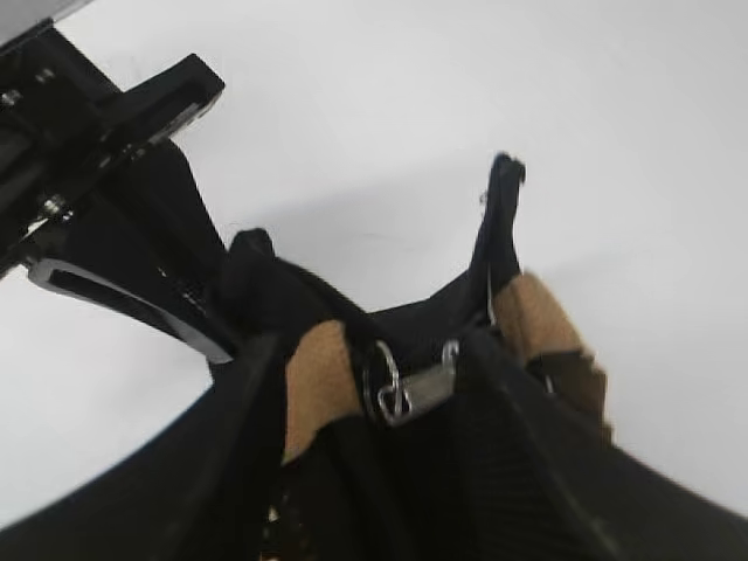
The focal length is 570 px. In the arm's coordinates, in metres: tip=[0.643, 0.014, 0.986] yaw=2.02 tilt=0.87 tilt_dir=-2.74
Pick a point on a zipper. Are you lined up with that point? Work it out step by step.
Zipper: at (409, 387)
Where the gripper would land, going straight down: (363, 406)
Error right in the picture ≈ 0.012 m
Error up in the picture ≈ 0.005 m
Picture right, in the arm's axes = (cos(yaw), sin(yaw)) = (cos(2.02), sin(2.02)) = (-0.434, 0.901)
Picture up, in the arm's axes = (-sin(yaw), cos(yaw)) = (-0.901, -0.434)
Move = error right × picture right + error up × picture up = 0.012 × (-0.434, 0.901) + 0.005 × (-0.901, -0.434) = (-0.010, 0.009) m
New position = tip + move = (0.643, 0.014) + (-0.010, 0.009) = (0.633, 0.023) m
Length of the move = √((-0.010)² + 0.009²) = 0.013 m
Lined up (within 0.02 m)? 0.013 < 0.02, so yes
